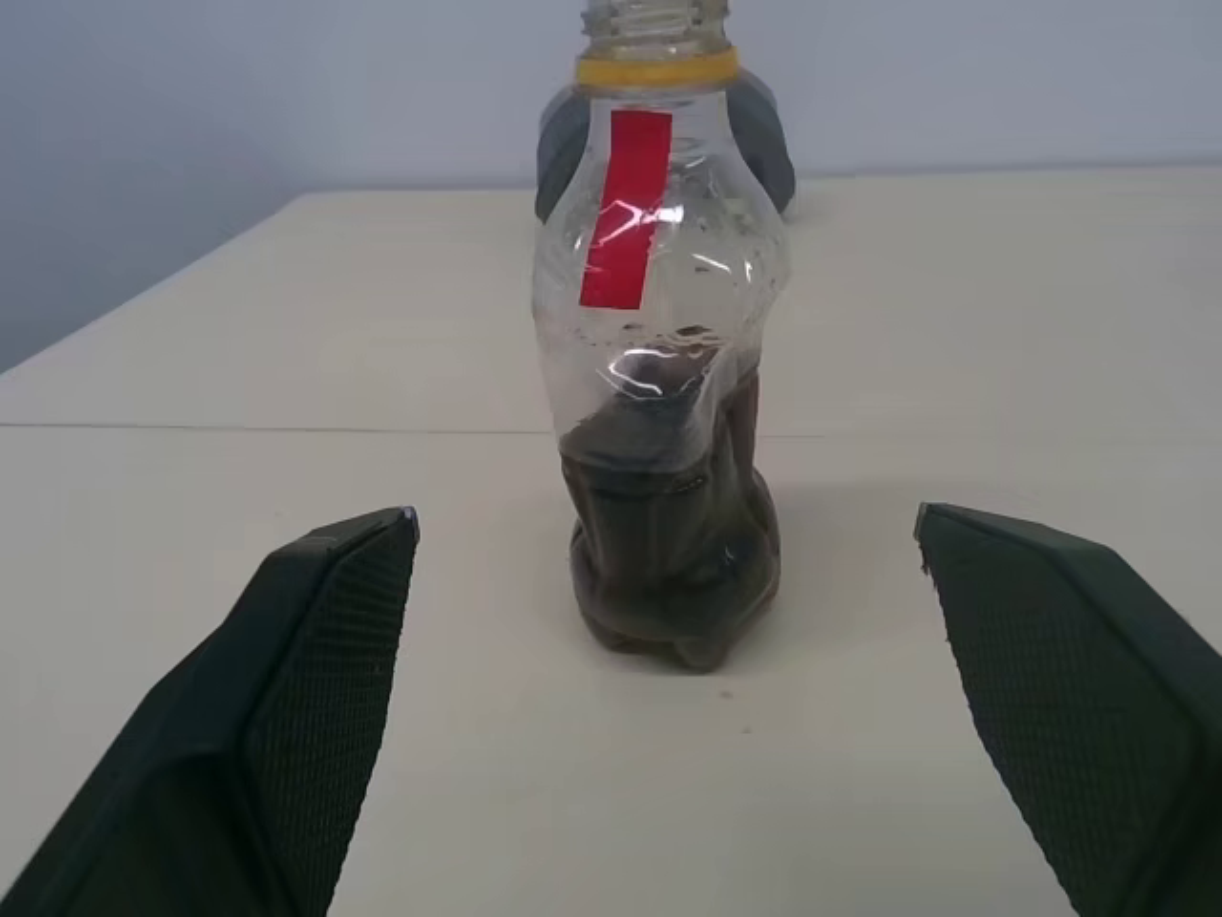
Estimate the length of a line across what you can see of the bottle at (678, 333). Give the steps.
Actual span ≈ 4.8 cm
Edge pixels: (538, 330), (761, 336)
Span in the image = sqrt((761 - 538)^2 + (336 - 330)^2) = 223 px
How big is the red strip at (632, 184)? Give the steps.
Actual span ≈ 3.7 cm
Edge pixels: (611, 308), (645, 111)
Span in the image = sqrt((645 - 611)^2 + (308 - 111)^2) = 200 px
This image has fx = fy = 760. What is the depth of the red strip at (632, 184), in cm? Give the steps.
Depth = focal length * actual span / span in the image = 760 * 3.7 / 200 = 14.1 cm
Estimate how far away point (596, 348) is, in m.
0.154
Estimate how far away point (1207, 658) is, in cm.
6.1
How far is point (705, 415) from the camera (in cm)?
16.1
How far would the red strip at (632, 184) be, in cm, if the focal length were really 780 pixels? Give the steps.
Depth = focal length * actual span / span in the image = 780 * 3.7 / 200 = 14.4 cm
